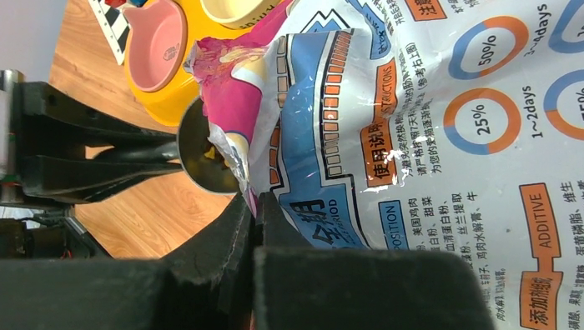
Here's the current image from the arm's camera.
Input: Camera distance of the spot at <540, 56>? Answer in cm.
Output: 12.4 cm or so.
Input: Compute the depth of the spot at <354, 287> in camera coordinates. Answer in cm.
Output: Estimated at 3.3 cm.
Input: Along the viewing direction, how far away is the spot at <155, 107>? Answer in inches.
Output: Somewhere near 19.3 in.
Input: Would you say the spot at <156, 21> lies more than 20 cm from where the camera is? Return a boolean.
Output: true
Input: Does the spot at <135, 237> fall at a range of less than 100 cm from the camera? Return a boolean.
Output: true
